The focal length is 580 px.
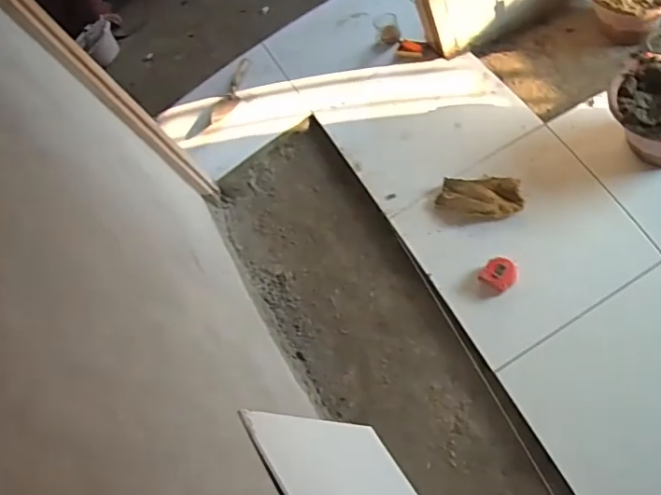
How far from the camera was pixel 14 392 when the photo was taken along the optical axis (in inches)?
19.29

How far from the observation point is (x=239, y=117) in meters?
1.93

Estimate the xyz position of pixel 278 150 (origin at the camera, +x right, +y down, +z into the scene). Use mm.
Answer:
(-174, -316, 1853)

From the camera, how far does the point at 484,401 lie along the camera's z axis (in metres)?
1.25

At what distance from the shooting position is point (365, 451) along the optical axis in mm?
1240

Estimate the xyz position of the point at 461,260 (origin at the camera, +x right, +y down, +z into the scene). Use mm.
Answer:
(319, 30, 1389)

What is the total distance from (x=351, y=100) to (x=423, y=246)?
1.987 feet

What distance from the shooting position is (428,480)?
1235mm

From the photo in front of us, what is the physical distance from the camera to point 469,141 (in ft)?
5.04

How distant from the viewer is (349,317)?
1.49 meters

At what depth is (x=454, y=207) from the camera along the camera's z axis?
4.787ft

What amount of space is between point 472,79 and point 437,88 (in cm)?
11.1

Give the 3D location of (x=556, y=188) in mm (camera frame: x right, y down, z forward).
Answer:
(562, -167, 1384)

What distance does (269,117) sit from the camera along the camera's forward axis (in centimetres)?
189.2
